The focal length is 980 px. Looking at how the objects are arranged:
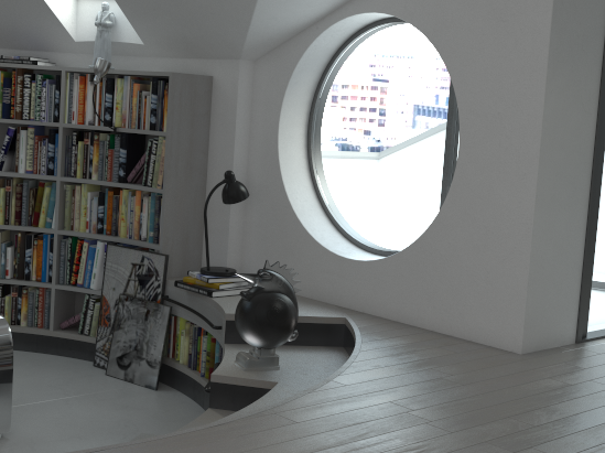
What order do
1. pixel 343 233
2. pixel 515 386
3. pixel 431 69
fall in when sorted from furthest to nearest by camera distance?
pixel 431 69 > pixel 343 233 > pixel 515 386

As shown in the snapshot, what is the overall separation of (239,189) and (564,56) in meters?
2.19

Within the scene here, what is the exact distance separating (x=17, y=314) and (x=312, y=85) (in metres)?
2.75

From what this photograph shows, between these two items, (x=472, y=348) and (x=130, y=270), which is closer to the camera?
(x=472, y=348)

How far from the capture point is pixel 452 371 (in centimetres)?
457

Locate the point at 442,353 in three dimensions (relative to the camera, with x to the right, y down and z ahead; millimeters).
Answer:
(704, 637, 4929)

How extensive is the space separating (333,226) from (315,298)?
1.68ft

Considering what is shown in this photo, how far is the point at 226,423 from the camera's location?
3594mm

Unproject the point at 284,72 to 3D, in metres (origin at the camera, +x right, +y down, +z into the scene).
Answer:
(-0.11, -0.99, 6.26)

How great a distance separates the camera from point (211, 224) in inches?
262

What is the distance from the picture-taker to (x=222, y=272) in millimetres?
6090

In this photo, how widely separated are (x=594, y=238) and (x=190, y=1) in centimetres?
278

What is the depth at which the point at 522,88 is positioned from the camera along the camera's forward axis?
4.96 meters

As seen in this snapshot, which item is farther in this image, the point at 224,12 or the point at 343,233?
the point at 343,233

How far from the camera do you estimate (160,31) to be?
655cm

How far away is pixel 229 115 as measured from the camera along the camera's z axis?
6.47 m

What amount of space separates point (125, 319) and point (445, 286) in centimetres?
233

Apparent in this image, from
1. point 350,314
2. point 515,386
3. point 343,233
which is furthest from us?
point 343,233

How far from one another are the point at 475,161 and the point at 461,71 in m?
0.50

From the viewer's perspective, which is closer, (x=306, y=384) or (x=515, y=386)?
(x=515, y=386)

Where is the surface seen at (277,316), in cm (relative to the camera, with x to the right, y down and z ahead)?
(-13, 45, 493)

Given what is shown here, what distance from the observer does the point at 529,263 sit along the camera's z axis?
4973mm

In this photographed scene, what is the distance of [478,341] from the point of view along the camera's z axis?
5.21 m
